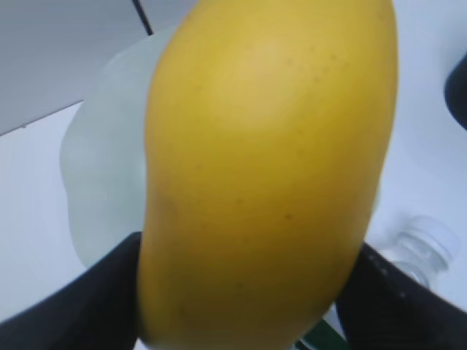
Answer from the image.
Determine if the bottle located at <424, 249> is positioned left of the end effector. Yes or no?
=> No.
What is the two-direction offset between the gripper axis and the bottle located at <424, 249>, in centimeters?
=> Move 11.1 cm to the right and 5.4 cm down.
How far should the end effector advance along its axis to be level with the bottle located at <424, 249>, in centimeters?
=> The bottle located at <424, 249> is 8.3 cm ahead.
